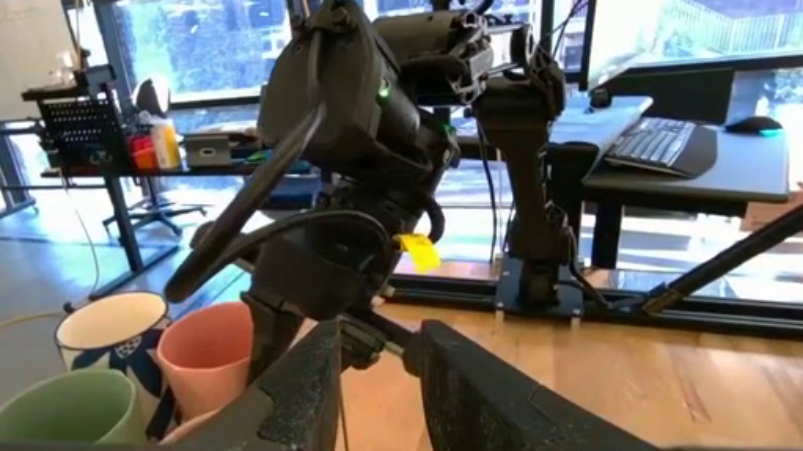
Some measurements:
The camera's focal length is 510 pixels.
**Question:** Quick one: left or right to back the gripper off from the pink mug near column 205, row 346?
**Answer:** right

**Question:** To get to the pink mug near column 205, row 346, must the teal-green mug near column 79, row 407 move right or left in the picture?
**Answer:** right

**Question:** If we drive the gripper forward 0.4 m, do the fingertips go past the point where they'd be even with the pink mug near column 205, row 346? Yes or no?
**Answer:** yes

